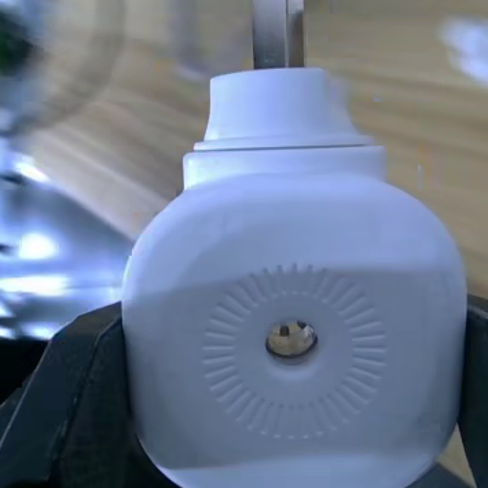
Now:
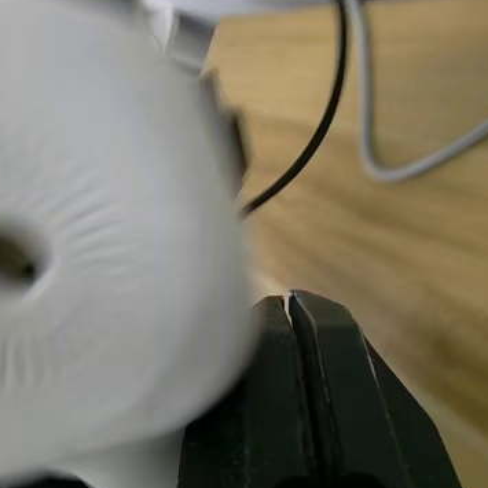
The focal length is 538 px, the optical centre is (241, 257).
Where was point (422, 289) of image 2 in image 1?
hidden
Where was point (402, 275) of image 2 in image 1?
hidden
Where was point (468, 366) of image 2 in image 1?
hidden
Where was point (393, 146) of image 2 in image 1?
[217, 56]
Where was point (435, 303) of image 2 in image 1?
hidden
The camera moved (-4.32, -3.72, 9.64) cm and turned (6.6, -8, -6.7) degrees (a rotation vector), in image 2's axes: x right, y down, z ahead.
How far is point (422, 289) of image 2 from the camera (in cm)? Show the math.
Same point in image 1: hidden, so can't triangulate
Depth by eye ≈ 31.5 cm
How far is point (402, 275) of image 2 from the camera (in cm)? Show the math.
Same point in image 1: hidden, so can't triangulate
Depth by eye ≈ 33.0 cm
